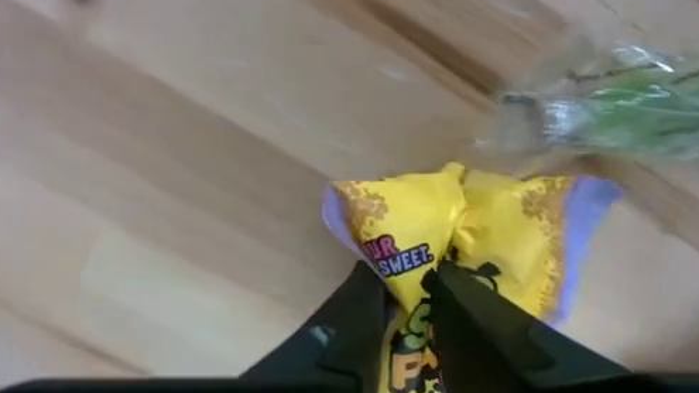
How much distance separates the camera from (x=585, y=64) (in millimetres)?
97

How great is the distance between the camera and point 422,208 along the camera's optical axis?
93 mm

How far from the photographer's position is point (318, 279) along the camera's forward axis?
0.130 m

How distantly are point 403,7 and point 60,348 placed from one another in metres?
0.150

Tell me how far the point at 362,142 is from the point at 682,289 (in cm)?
9.3

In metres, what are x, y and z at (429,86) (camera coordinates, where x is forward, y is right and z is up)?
(0.104, 0.018, 0.025)

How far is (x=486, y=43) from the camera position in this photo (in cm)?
9.8

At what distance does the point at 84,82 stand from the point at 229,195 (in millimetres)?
43

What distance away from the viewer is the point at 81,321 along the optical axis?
147 mm

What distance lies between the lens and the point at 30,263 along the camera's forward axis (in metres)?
0.139

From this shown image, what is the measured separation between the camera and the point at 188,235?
129 millimetres

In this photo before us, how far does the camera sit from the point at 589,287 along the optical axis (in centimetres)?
12.0

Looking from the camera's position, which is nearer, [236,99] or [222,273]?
[236,99]

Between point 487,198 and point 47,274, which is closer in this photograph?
point 487,198

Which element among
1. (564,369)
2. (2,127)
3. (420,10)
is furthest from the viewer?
(2,127)

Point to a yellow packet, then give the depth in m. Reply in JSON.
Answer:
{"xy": [487, 260], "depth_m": 0.097}

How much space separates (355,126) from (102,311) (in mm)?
100

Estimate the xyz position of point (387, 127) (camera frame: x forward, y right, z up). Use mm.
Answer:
(109, 9, 16)
